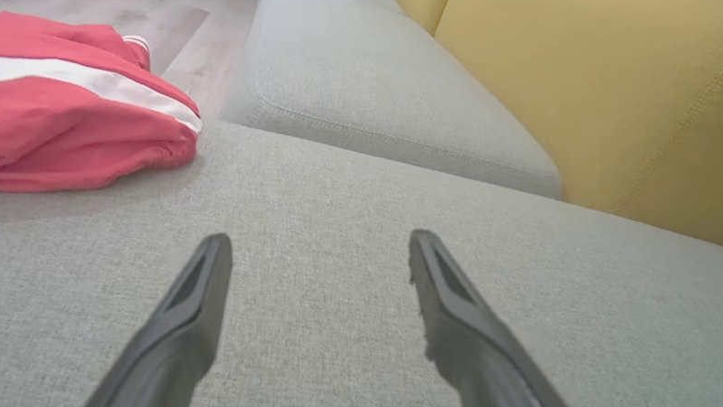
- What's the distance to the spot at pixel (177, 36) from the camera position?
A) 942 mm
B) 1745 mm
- B
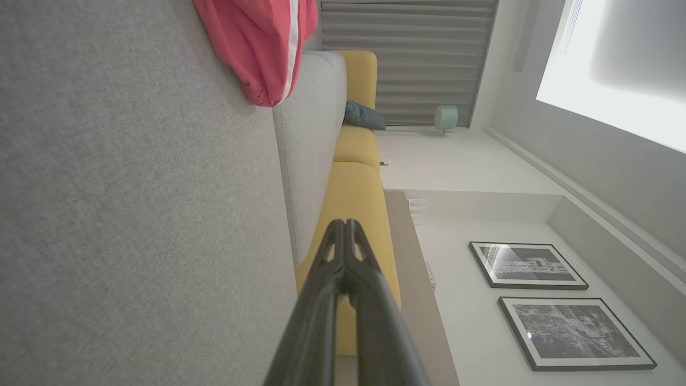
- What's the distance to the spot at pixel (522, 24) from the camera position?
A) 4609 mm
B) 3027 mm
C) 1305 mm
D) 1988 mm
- B
